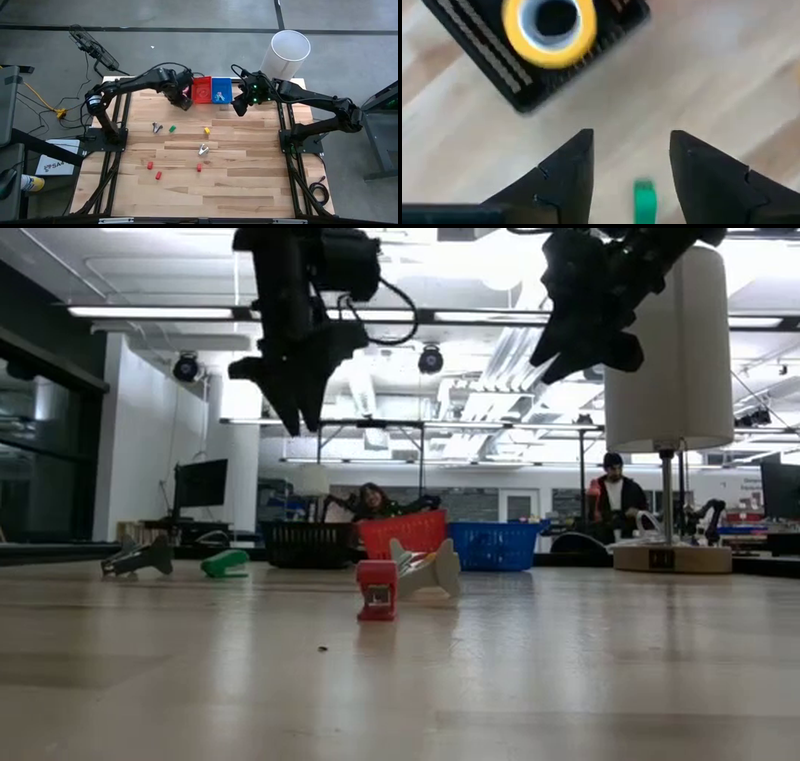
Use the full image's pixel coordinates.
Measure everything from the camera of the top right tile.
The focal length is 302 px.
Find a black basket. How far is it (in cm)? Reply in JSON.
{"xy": [504, 74], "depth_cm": 21.3}
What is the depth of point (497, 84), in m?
0.204
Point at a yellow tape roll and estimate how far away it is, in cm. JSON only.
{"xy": [550, 17], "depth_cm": 23.0}
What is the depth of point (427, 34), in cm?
25.2
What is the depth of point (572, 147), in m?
0.089
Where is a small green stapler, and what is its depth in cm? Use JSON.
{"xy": [645, 204], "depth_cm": 25.1}
